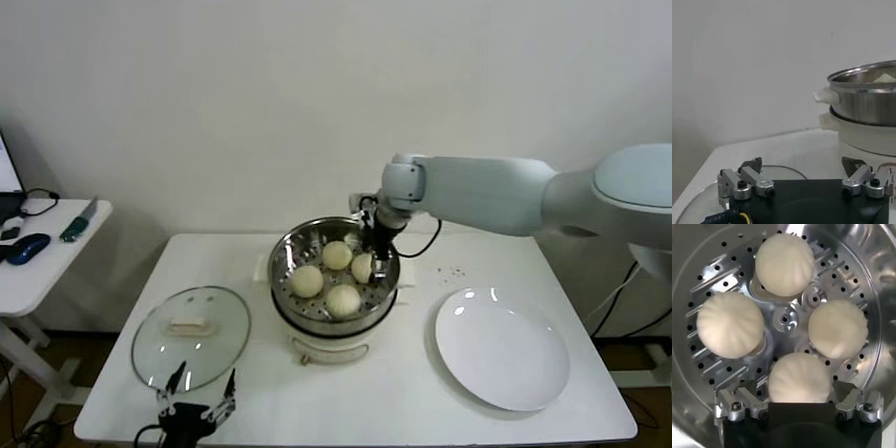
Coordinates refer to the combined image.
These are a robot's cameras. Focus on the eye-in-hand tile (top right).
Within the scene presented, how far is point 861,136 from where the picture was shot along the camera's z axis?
0.352 meters

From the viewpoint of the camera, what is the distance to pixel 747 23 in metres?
0.671

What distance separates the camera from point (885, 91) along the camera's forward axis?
29.7 cm

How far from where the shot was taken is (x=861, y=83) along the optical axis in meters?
0.321

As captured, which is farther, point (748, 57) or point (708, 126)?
point (708, 126)

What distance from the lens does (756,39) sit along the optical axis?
68.5 cm

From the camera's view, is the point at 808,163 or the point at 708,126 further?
the point at 708,126

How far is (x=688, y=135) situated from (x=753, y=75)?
34.2cm

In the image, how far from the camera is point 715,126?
0.768 m

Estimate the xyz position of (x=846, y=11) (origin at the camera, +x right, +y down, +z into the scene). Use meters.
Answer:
(0.205, -0.330, 0.655)

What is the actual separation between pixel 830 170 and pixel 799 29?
0.465 meters

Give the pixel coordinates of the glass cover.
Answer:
(778, 173)

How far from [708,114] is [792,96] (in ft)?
1.049

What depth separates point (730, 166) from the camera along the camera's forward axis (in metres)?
0.596

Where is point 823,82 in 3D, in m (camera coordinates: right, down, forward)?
(0.144, -0.104, 0.720)

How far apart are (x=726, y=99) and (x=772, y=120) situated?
0.186 metres

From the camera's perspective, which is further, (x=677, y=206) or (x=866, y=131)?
(x=677, y=206)

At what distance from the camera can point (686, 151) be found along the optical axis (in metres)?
0.795
